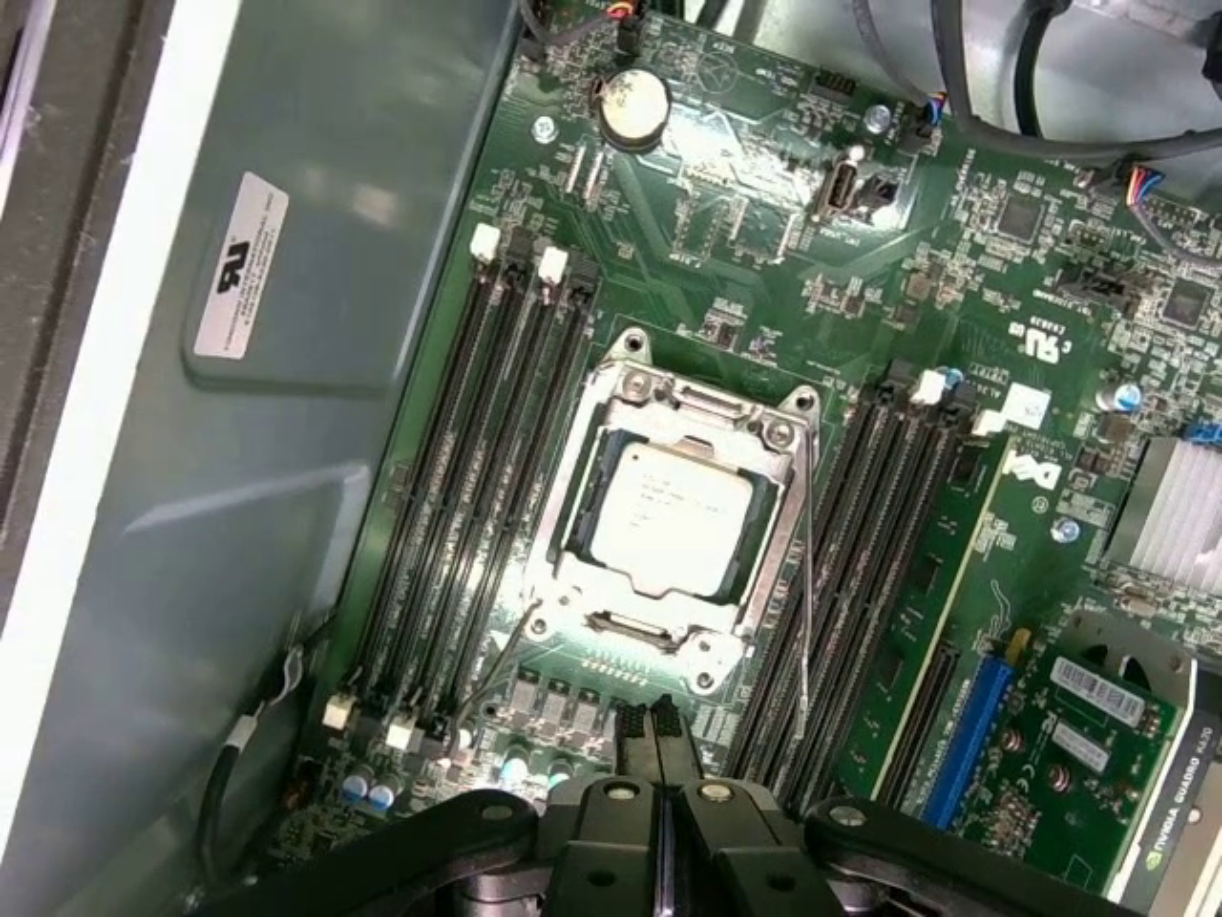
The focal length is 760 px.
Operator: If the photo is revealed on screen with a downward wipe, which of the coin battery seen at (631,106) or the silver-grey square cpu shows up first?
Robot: the coin battery
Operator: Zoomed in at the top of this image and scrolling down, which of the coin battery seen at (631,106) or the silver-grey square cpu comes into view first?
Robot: the coin battery
